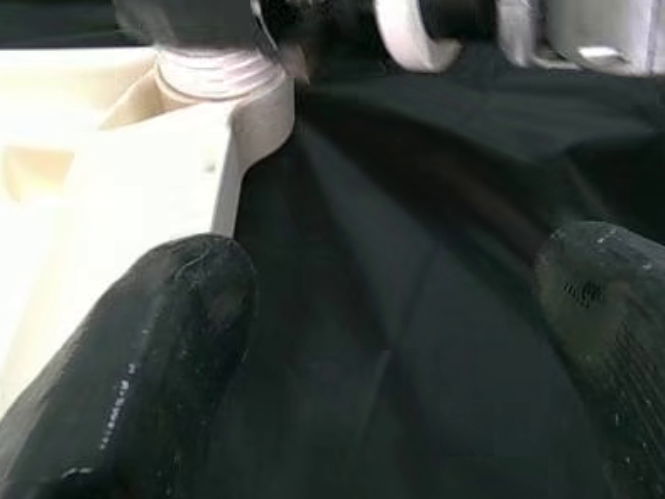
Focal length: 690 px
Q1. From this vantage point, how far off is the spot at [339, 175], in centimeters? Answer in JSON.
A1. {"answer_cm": 26.4}

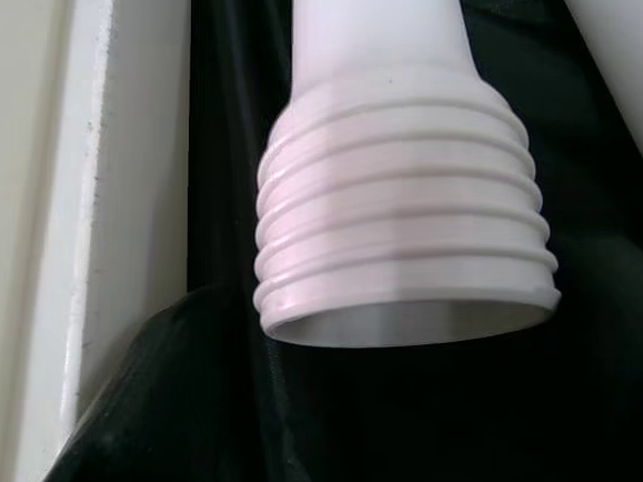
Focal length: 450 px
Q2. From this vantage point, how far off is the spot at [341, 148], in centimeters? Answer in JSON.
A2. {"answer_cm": 6.9}

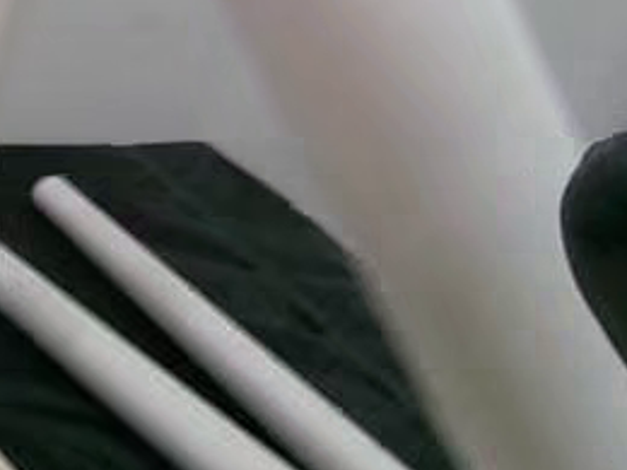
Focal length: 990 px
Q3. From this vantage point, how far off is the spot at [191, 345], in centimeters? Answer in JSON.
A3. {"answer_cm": 51.8}

